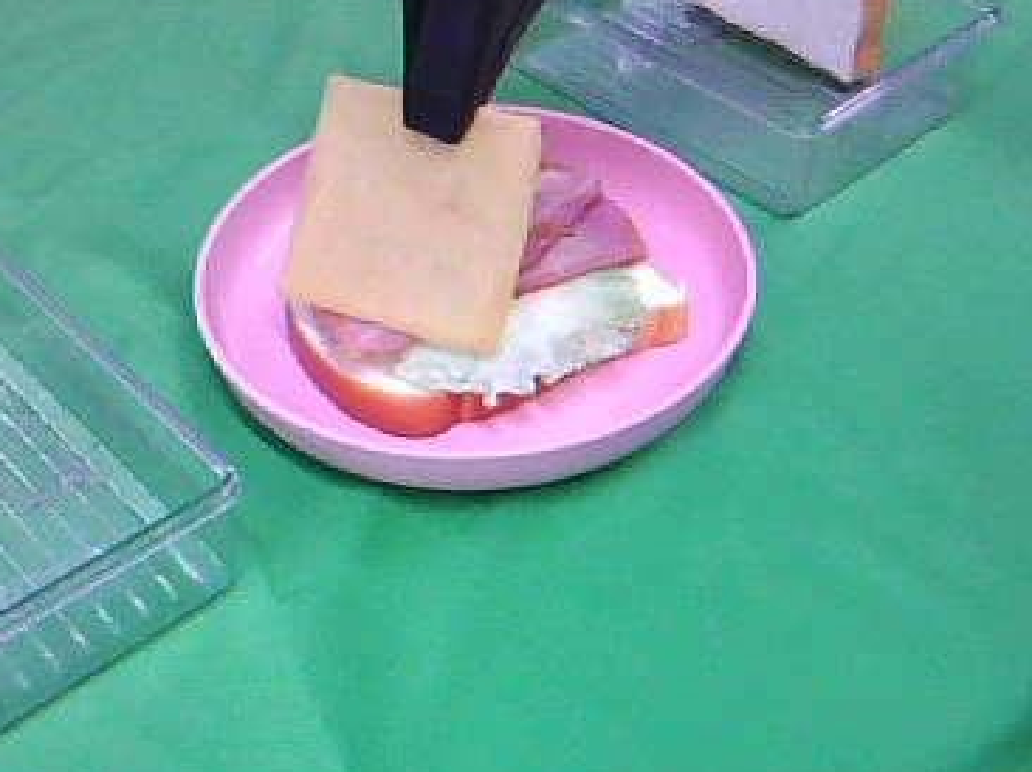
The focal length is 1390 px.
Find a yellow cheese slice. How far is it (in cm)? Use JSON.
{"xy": [384, 263], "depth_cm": 48.7}
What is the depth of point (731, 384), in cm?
52.1
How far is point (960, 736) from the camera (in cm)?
42.5
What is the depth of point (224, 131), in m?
0.64
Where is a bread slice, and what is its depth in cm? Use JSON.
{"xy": [593, 319], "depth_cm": 51.1}
